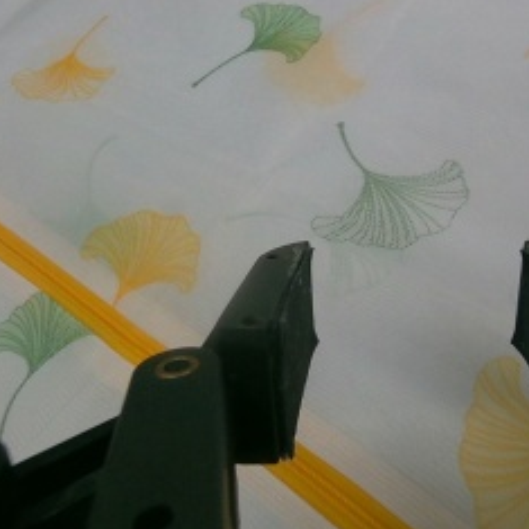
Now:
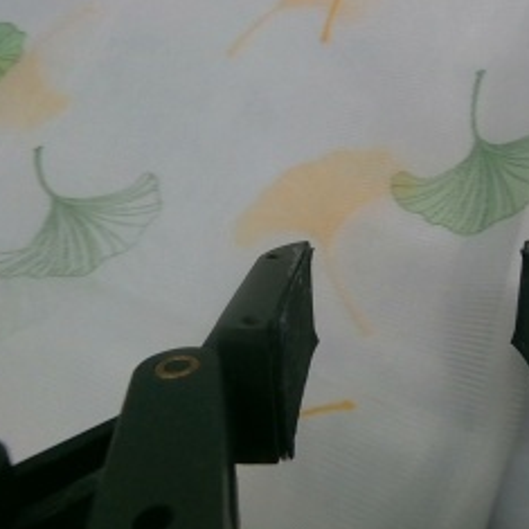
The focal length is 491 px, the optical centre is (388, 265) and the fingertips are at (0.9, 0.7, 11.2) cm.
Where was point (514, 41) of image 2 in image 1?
out of view
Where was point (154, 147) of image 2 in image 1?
[456, 137]
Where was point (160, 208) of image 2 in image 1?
[468, 195]
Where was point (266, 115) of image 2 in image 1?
out of view
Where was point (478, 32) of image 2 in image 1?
out of view
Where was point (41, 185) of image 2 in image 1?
[351, 159]
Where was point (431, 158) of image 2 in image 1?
out of view
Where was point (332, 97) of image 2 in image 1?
out of view
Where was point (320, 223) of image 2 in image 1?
out of view
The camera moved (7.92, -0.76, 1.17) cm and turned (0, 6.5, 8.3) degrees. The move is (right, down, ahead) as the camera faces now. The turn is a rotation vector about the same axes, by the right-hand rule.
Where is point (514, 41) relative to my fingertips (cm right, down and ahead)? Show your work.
Same point in image 1: out of view, so can't triangulate
Depth ≈ 15.9 cm
Right of the camera = (x - centre x) * depth / focal length = (514 - 388) * 15.9 / 491 = 4.1 cm
Down from the camera = (y - centre y) * depth / focal length = (41 - 265) * 15.9 / 491 = -7.3 cm
From the fingertips = (right, down, depth) - fingertips = (4.1, -7.3, 15.9) - (0.9, 0.7, 11.2) = (3.2, -8.0, 4.7) cm
Would closing now pinch that exact spot? no
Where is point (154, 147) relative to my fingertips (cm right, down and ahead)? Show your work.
Same point in image 1: (456, 137)
Lens distortion: small
Corrected for the turn = (456, 137) rotated by (0, -6.5, -8.3) degrees = (381, 133)
Shift in x = 381 - 154 = 227 px
Pixels from centre = 381 - 388 = -7 px
Depth = (focal length * move right - pixels from centre * move ahead) / shift = (491 * 7.92 - (-7) * 1.17) / 227 = (3888.72 - (-8.19)) / 227 = 3896.91 / 227 = 17.2 cm
Right of the camera = (x - centre x) * depth / focal length = (154 - 388) * 17.2 / 491 = -8.2 cm
Down from the camera = (y - centre y) * depth / focal length = (147 - 265) * 17.2 / 491 = -4.1 cm
From the fingertips = (right, down, depth) - fingertips = (-8.2, -4.1, 17.2) - (0.9, 0.7, 11.2) = (-9.1, -4.8, 6.0) cm
Would closing now pinch that exact spot? no
